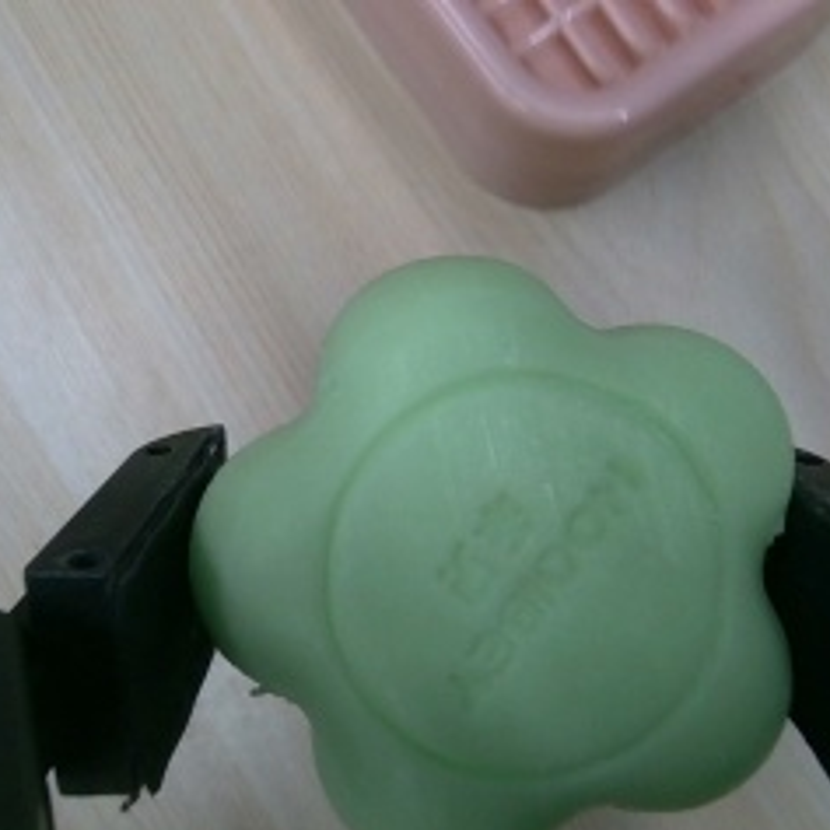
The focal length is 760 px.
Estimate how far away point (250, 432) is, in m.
0.153
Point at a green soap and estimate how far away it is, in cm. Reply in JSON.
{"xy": [495, 562], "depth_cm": 6.8}
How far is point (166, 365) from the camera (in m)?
0.154
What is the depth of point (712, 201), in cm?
15.2
